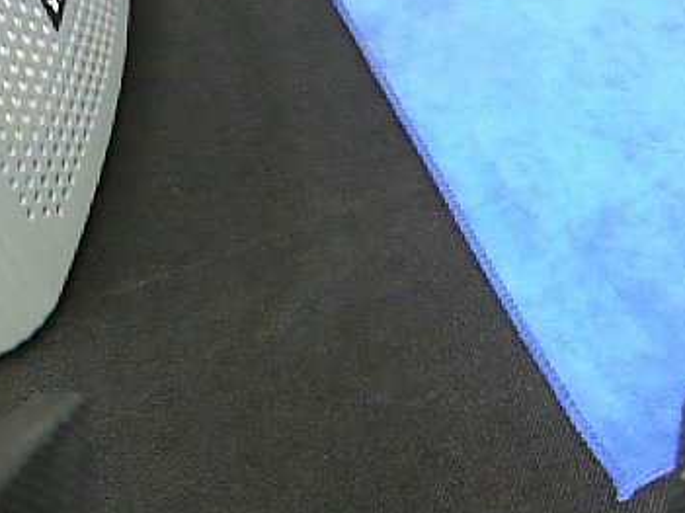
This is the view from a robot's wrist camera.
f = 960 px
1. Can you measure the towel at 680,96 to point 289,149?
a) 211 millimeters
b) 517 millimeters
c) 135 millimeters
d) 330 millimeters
a) 211 millimeters
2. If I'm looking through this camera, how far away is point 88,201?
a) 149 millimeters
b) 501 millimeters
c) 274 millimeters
b) 501 millimeters
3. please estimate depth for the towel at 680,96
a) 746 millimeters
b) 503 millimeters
b) 503 millimeters
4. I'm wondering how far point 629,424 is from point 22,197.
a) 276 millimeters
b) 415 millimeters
a) 276 millimeters
